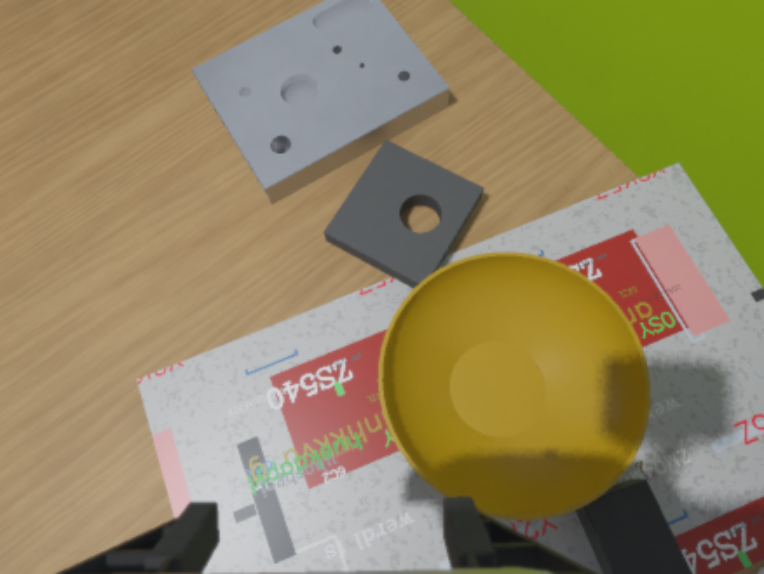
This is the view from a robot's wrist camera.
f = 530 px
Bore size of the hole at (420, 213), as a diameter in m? 0.030 m.
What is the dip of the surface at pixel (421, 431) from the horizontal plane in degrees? 44°.
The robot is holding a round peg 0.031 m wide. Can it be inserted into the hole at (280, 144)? No.
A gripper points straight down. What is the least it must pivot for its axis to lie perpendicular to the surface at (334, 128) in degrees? 0°.
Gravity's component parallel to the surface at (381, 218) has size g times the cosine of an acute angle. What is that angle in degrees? 90°.
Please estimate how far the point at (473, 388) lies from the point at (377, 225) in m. 0.130 m.
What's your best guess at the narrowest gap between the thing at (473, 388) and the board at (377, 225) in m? 0.019 m.
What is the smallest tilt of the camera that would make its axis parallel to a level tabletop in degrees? 71°.
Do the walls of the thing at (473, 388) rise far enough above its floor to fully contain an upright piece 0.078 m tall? No.
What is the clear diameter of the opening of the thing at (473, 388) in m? 0.150 m.
